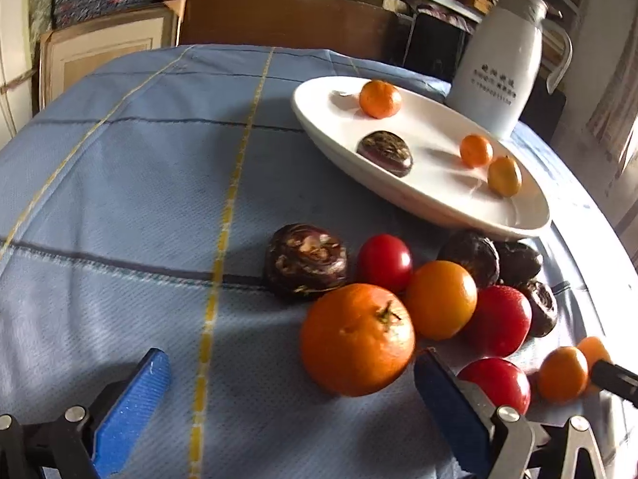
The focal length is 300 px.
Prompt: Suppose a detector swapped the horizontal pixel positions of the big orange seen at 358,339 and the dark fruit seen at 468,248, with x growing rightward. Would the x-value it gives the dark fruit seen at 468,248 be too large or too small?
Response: Too small

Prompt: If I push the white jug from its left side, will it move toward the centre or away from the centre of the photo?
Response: Away from the centre

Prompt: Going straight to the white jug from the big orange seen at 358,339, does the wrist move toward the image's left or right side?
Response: Right

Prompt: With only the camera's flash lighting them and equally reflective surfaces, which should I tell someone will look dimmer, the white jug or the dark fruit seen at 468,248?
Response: The white jug

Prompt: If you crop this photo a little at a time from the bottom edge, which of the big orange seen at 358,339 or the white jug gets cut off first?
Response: The big orange

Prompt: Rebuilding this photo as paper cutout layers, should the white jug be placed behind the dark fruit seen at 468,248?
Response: Yes

